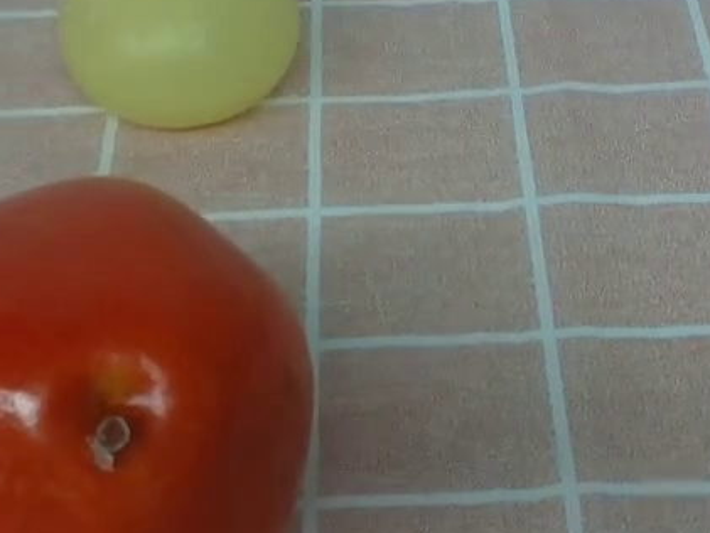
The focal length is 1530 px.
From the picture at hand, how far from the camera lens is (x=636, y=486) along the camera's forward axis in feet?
0.934

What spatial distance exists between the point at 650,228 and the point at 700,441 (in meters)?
0.060

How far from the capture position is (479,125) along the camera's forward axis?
36.2 cm

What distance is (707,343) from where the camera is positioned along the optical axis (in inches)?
12.19

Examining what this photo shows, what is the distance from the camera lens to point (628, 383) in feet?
0.994

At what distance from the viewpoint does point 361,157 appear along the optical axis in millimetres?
356

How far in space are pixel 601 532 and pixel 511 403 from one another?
0.034 m

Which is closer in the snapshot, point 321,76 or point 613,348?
point 613,348

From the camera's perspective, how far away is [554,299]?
0.320 m

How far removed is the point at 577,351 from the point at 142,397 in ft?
0.384

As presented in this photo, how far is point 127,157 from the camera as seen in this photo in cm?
35.9

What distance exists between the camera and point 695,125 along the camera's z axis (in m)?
0.359

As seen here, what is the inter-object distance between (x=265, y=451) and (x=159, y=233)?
38mm

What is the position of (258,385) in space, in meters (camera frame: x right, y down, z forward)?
(-0.015, 0.018, 0.235)

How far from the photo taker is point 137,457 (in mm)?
221

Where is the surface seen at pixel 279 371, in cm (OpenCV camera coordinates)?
(-1.2, 1.7, 24.1)

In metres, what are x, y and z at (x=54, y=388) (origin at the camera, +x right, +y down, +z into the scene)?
(-0.043, 0.017, 0.219)

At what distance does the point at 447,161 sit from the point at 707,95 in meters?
0.067

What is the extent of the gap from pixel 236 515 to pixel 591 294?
0.114 meters
